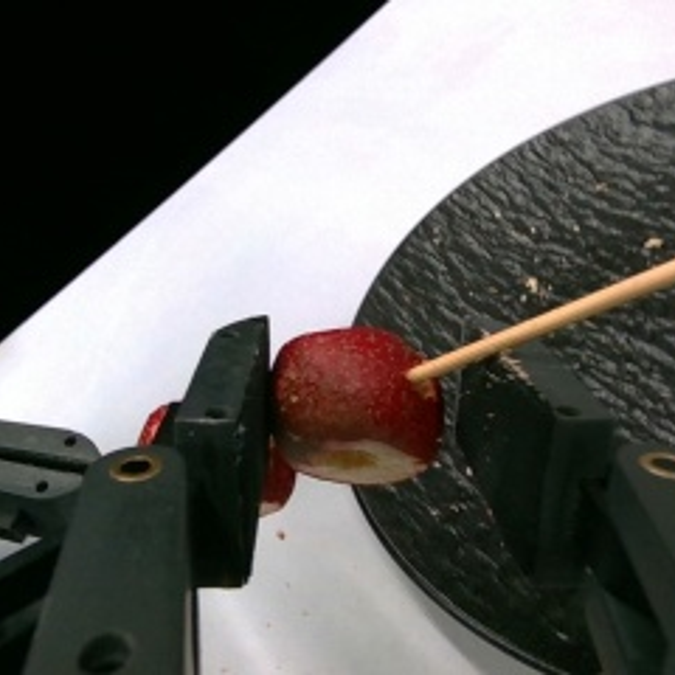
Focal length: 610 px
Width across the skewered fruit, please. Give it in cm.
2.6 cm

